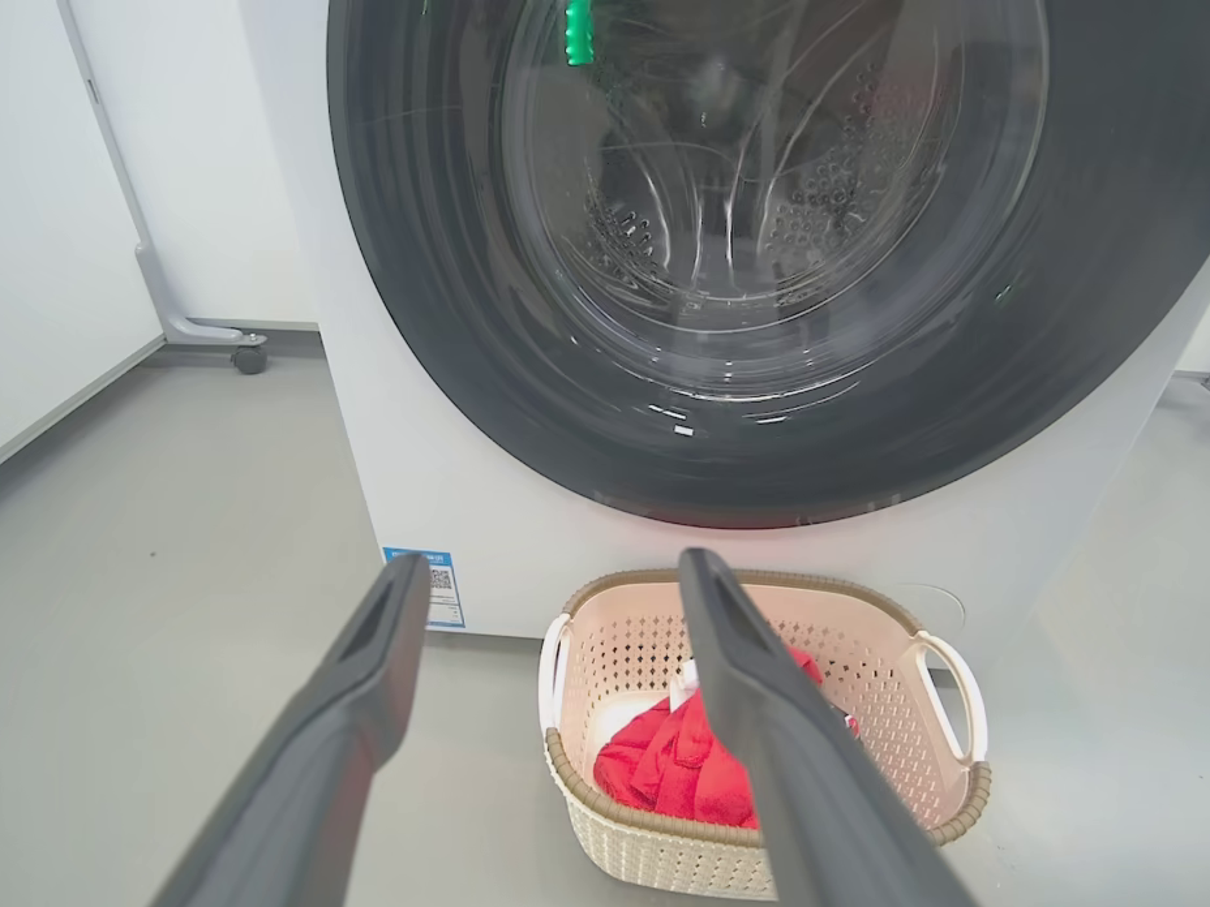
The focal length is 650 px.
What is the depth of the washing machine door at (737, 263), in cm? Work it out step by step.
Actual span ≈ 42.1 cm
Edges: (365, 263), (1201, 263)
Span in the image = 1201 − 365 = 836 px
Depth = focal length × actual span / span in the image = 650 × 42.1 / 836 = 32.7 cm
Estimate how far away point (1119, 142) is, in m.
0.28
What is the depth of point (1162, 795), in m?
0.47
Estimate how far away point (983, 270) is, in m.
0.34
